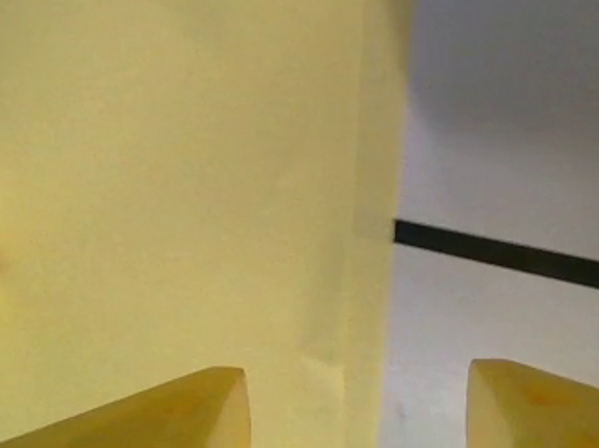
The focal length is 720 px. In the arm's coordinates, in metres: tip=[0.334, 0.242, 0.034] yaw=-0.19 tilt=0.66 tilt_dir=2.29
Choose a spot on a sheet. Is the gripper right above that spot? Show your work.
Sheet: pixel (159, 57)
Where the gripper would land: (423, 350)
Offset right in the picture ~ -0.051 m
Offset up in the picture ~ 0.046 m
Picture right, in the arm's axes = (cos(yaw), sin(yaw)) = (cos(-0.19), sin(-0.19)) = (0.982, -0.189)
Picture up, in the arm's axes = (-sin(yaw), cos(yaw)) = (0.189, 0.982)
Move = offset right * picture right + offset up * picture up = -0.051 * (0.982, -0.189) + 0.046 * (0.189, 0.982) = (-0.041, 0.055) m
Goal = tip + move = (0.334, 0.242) + (-0.041, 0.055) = (0.293, 0.297) m
Length of the move = sqrt((-0.041)**2 + 0.055**2) = 0.069 m
Lined up (within 0.02 m)? 0.069 >= 0.02, so no
